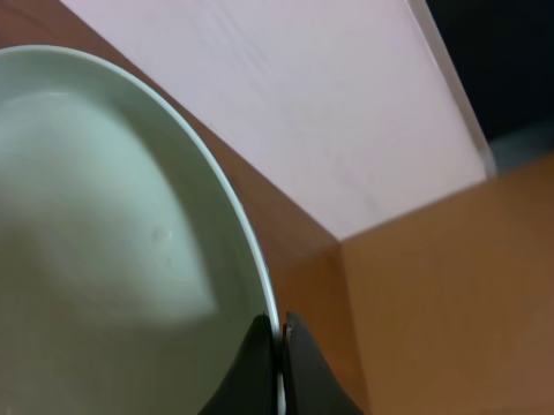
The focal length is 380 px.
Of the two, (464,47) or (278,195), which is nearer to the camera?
(464,47)

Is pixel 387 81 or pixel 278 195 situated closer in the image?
pixel 387 81

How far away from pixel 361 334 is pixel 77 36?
2.401 ft

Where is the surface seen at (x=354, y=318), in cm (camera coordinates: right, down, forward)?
(16.9, 24.2, 81.9)

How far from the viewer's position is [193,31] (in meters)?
0.536

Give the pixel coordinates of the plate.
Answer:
(65, 243)

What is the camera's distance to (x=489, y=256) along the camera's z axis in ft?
2.342

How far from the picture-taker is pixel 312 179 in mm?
786

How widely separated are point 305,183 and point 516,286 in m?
0.429

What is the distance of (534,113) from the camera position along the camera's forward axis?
29.41 inches

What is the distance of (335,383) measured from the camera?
2.41 inches

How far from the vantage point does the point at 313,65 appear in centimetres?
59.2

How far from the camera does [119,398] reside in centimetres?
11.7

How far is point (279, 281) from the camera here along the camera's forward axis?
0.635m

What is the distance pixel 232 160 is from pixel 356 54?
27.5cm

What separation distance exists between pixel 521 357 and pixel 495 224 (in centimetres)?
24.5

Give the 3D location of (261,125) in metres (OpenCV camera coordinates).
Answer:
(-0.028, -0.148, 0.673)
